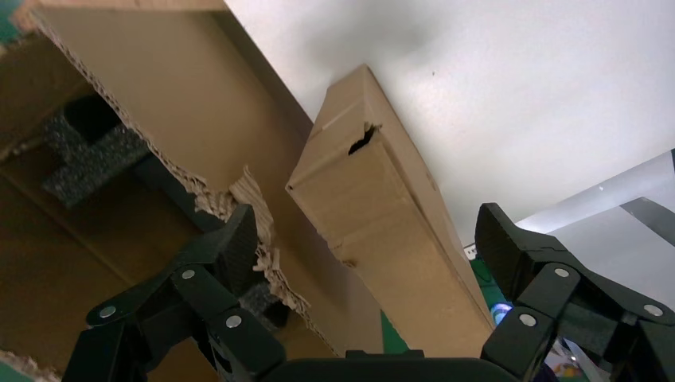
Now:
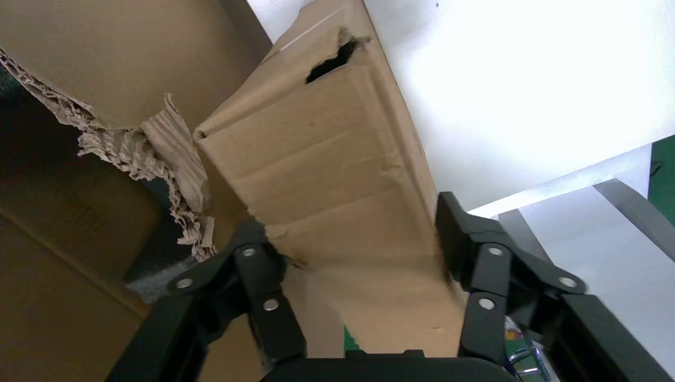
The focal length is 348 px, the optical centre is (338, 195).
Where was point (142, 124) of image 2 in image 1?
[230, 187]
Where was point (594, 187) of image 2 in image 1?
[621, 207]
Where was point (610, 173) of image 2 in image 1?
[636, 192]
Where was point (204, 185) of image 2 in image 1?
[271, 226]
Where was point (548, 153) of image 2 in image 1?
[553, 179]
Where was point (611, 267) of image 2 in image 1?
[651, 285]
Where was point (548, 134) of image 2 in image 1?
[549, 163]
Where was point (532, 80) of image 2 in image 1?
[524, 121]
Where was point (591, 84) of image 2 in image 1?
[578, 119]
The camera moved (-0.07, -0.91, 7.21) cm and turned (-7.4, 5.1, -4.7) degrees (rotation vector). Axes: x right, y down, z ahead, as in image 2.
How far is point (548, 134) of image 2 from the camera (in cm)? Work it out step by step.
Match in image 1: (549, 163)
Lens distortion: small
With the camera's turn undone = (549, 163) rotated by (7.4, -5.1, 4.7) degrees = (515, 135)
Shift in x = 515 - 548 = -33 px
Pixels from centre = 515 - 338 = 177 px
Depth = (focal length * move right - pixels from centre * move ahead) / shift = (348 * (-0.07) - 177 * 7.21) / (-33) = (-24.36 - 1276.17) / (-33) = -1300.53 / (-33) = 39.4 cm
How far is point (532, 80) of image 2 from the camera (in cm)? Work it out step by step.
Match in image 1: (524, 121)
Lens distortion: small
With the camera's turn undone = (524, 121) rotated by (7.4, -5.1, 4.7) degrees = (498, 91)
Shift in x = 498 - 532 = -34 px
Pixels from centre = 498 - 338 = 160 px
Depth = (focal length * move right - pixels from centre * move ahead) / shift = (348 * (-0.07) - 160 * 7.21) / (-34) = (-24.36 - 1153.6) / (-34) = -1177.96 / (-34) = 34.6 cm
